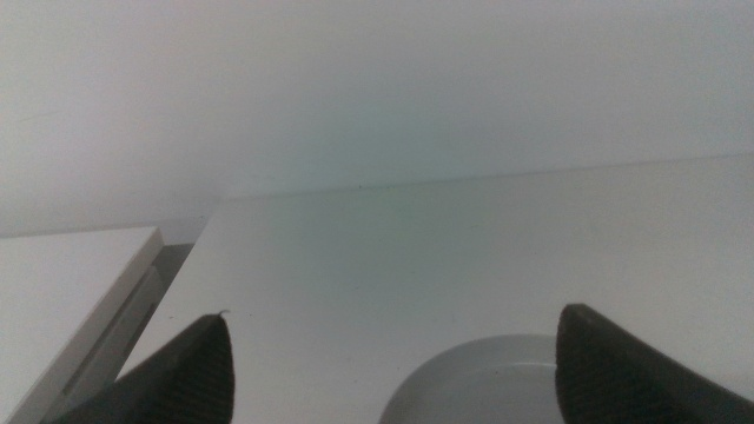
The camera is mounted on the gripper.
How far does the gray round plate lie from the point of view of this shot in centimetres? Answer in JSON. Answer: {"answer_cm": 35.6}
